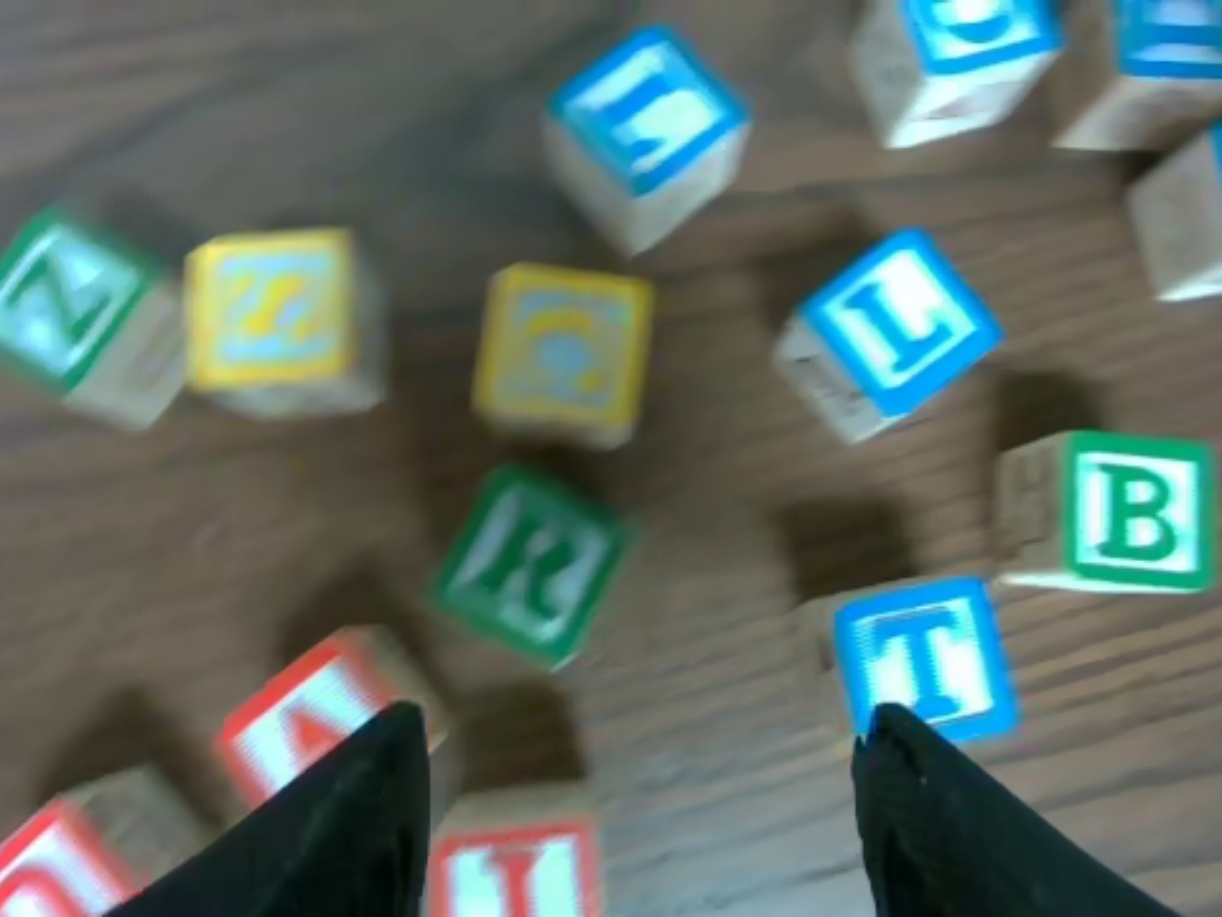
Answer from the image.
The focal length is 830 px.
What would you say the width of the green-topped cube @ (x=538, y=551) is?
Roughly 3.0 centimetres
What is the true 3D distance from the green-topped cube @ (x=538, y=551) to the yellow cube @ (x=566, y=317)?
Roughly 4.7 centimetres
How far from the camera would you say the green-topped cube @ (x=538, y=551) is?
Roughly 15.9 centimetres
